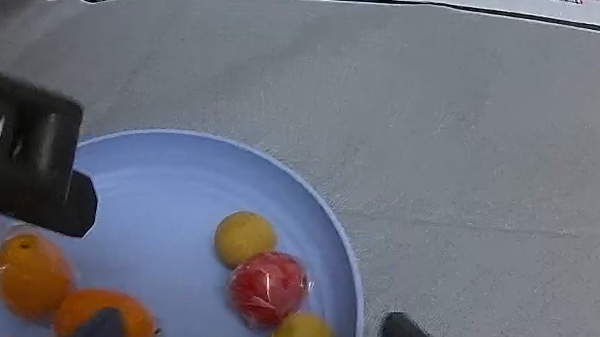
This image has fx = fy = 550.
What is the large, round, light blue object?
A plate or shallow dish
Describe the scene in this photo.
A light blue plate sits on a grey, cloth-like surface and holds several round, fruit-like items in orange, yellow and red. Some of them look wrapped in clear plastic. Dark parts, probably of the gripper, show at the left and bottom edges.
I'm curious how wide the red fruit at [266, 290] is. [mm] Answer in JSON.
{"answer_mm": 32}
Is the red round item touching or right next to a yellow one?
Yes, it is.
